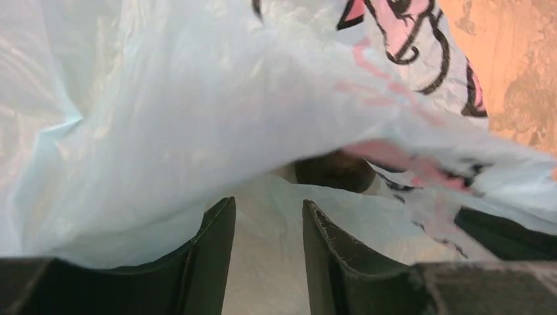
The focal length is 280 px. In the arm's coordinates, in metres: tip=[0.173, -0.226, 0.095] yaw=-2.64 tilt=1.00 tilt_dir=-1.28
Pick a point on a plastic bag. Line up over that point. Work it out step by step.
Plastic bag: at (169, 95)
Where the gripper would land: (239, 202)
Gap right in the image ≈ -0.055 m
Gap up in the image ≈ 0.077 m
Image right, in the arm's axes = (cos(yaw), sin(yaw)) = (cos(-2.64), sin(-2.64)) = (-0.877, -0.481)
Image up, in the arm's axes = (-sin(yaw), cos(yaw)) = (0.481, -0.877)
Move = gap right · image right + gap up · image up = -0.055 · (-0.877, -0.481) + 0.077 · (0.481, -0.877) = (0.085, -0.041) m
New position = tip + move = (0.173, -0.226) + (0.085, -0.041) = (0.258, -0.267) m
Distance to move = √(0.085² + (-0.041)²) = 0.094 m
Lined up before the move (within 0.02 m)? 0.094 ≥ 0.02, so no
